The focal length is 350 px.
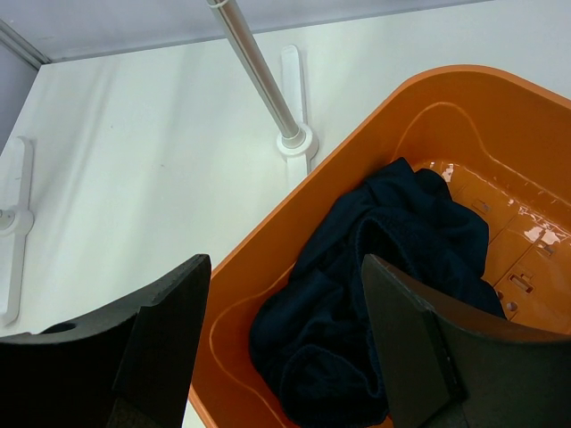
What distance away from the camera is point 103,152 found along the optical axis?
631mm

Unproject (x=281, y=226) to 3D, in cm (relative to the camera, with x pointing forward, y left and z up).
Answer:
(32.3, 0.7, -0.8)

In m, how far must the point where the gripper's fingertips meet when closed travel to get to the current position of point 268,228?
0.164

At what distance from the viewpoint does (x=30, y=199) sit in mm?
638

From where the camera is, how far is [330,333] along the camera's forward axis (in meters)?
0.322

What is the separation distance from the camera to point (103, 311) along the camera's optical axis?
0.088 m

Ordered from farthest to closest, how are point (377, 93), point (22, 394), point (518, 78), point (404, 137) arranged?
point (377, 93), point (404, 137), point (518, 78), point (22, 394)

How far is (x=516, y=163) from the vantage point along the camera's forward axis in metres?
0.357

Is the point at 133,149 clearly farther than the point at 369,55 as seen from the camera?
Yes

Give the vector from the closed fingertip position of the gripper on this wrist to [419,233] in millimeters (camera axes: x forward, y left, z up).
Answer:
(152, -115, 6)

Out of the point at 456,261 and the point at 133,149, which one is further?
the point at 133,149

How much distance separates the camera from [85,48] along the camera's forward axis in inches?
29.98

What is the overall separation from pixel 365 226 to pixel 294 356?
144 mm

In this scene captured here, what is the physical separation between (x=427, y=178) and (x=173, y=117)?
453 millimetres

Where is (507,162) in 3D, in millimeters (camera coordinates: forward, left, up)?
(364, -230, 58)

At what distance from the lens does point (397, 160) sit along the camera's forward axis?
1.163 feet

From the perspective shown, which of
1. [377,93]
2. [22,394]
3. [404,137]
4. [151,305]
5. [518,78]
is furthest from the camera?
[377,93]

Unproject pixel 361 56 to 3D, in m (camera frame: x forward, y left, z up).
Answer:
(0.558, -0.117, 0.259)

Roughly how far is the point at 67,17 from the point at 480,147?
0.792 meters

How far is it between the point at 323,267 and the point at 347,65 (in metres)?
0.368

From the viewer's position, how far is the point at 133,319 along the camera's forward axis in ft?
0.264

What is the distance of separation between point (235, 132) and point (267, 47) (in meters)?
0.181

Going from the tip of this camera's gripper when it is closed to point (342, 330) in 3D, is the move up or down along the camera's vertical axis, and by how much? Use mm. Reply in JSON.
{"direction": "down", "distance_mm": 83}

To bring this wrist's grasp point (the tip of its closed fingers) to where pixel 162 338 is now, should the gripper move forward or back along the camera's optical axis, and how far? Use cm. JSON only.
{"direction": "back", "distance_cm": 5.4}

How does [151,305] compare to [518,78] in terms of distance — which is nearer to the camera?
[151,305]

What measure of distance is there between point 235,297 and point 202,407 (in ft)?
0.347

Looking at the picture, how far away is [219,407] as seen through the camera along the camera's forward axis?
276mm
